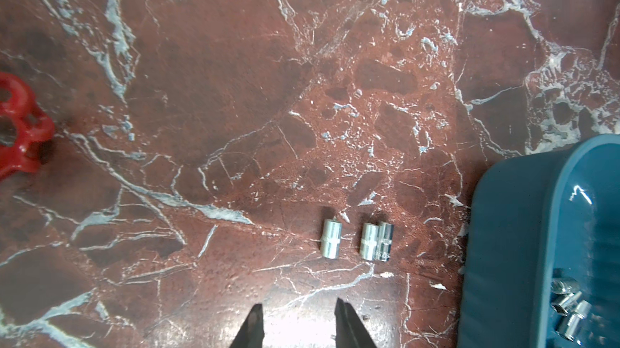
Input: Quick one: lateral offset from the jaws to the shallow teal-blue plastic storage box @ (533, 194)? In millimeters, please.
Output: From here, 148 mm to the right.
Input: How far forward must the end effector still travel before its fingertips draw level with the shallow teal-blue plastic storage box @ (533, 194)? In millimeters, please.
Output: About 70 mm along the axis.
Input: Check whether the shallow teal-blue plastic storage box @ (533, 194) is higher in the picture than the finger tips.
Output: Yes.
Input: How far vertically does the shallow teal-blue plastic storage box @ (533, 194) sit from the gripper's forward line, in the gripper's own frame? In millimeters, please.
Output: A correction of 10 mm up.
